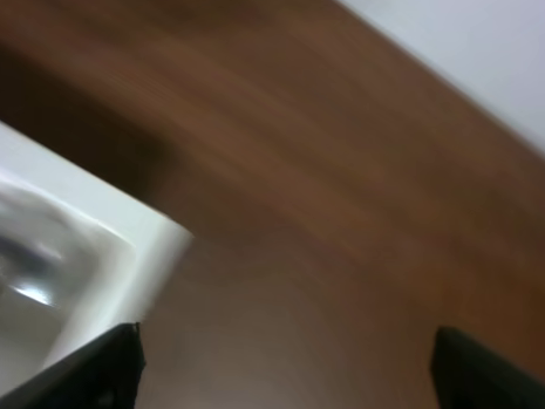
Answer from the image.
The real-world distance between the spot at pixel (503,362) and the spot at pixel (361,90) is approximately 24 centimeters.
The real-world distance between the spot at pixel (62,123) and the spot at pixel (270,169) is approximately 13 centimeters.
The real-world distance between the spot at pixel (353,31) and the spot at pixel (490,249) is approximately 20 centimeters.
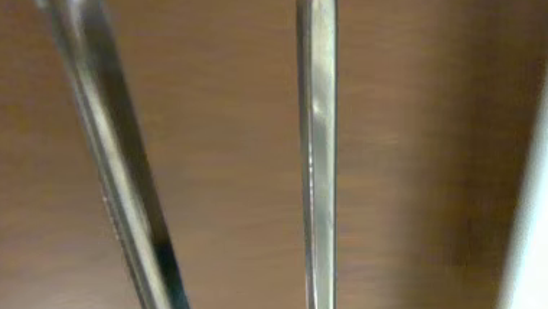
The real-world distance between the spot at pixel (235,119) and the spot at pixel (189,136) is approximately 2 centimeters.
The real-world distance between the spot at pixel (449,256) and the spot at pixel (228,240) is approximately 11 centimeters.
